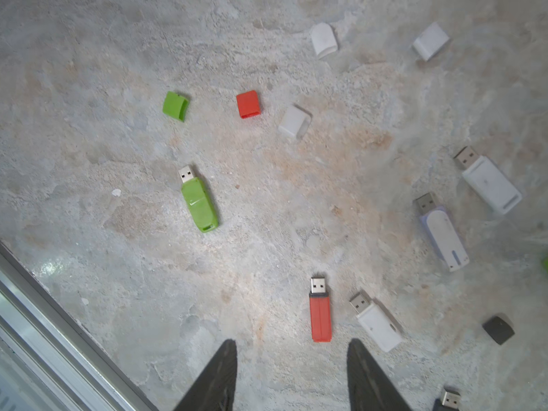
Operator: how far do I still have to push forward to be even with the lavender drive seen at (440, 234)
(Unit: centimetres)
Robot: 9.3 centimeters.
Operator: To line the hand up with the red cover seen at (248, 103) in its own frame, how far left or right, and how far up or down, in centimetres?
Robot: Left by 3.8 centimeters, up by 8.1 centimeters.
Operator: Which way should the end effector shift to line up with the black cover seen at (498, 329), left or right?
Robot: Right.
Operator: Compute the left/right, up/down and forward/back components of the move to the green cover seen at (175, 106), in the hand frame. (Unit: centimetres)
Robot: Left by 10.1 centimeters, up by 7.9 centimeters, forward by 15.4 centimeters.
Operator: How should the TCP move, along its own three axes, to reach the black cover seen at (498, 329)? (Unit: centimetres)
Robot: Right by 16.4 centimeters, down by 6.9 centimeters, forward by 6.6 centimeters.
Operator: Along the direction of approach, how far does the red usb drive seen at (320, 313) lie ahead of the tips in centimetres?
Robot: 8.1 centimeters.
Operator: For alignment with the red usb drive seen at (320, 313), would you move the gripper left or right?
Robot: Right.
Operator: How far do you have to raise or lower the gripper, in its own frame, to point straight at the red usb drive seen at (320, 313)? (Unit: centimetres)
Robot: Down by 7.0 centimeters.
